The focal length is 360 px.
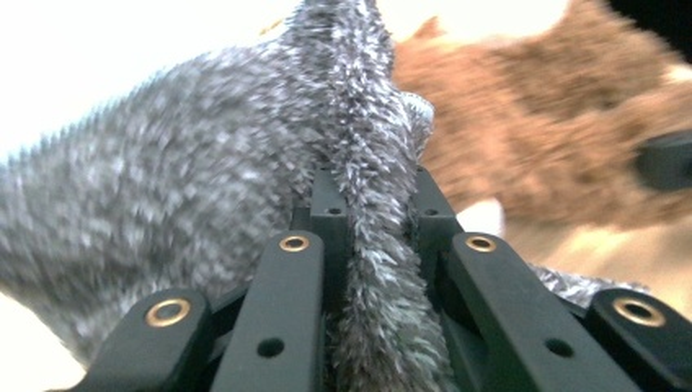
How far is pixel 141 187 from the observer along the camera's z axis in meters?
0.099

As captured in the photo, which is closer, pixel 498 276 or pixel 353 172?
pixel 498 276

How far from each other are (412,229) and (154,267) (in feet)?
0.234

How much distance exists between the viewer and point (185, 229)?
0.098 metres

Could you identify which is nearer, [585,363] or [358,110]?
[585,363]

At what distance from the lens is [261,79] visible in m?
0.108

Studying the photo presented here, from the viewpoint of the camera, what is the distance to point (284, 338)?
52 millimetres

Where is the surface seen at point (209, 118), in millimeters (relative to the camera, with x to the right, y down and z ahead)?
(-40, -23, 103)

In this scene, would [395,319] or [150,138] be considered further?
[150,138]

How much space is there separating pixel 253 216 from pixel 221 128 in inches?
1.09

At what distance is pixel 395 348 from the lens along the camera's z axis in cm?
6.8

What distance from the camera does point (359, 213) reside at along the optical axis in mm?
82

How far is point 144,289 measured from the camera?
9.9 centimetres

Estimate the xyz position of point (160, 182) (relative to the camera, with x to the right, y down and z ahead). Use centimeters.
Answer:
(-5.2, -0.4, 9.9)

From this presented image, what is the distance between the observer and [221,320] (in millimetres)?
68

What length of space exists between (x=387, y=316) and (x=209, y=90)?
82 millimetres
